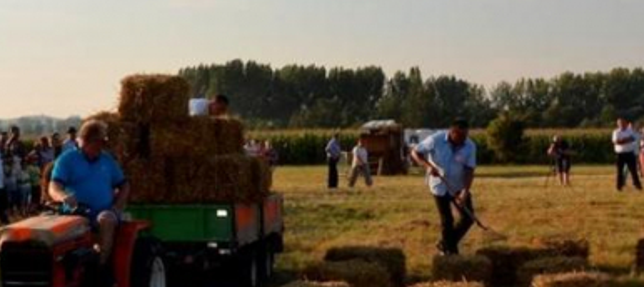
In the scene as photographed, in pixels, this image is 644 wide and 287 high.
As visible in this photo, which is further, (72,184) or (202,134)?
(202,134)

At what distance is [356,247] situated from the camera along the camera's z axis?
11781 millimetres

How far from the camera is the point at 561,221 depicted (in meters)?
18.8

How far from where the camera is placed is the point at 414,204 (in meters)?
23.1

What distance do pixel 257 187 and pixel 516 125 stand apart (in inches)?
1906

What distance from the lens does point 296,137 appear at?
216 ft

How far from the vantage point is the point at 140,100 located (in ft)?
36.9

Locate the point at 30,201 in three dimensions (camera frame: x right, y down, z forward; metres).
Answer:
(-5.51, 1.09, 21.22)

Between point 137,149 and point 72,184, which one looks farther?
point 137,149

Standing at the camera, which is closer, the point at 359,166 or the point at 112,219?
the point at 112,219

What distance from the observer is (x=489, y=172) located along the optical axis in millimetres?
46153

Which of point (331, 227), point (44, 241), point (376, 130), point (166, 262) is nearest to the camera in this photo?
point (44, 241)

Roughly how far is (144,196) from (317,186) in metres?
22.2

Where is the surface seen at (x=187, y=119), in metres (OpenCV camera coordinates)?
(-1.33, -0.24, 11.28)

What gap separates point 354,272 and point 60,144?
12.2 meters

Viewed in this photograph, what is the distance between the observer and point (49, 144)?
846 inches

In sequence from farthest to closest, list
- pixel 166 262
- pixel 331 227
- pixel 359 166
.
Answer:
pixel 359 166, pixel 331 227, pixel 166 262

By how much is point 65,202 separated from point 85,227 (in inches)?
9.4

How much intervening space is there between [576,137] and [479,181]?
2922 cm

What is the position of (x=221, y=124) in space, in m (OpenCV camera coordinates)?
(-1.02, -0.20, 11.53)

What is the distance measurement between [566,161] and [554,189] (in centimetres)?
349

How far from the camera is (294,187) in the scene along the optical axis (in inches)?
1274

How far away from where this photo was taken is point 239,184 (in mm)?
10989
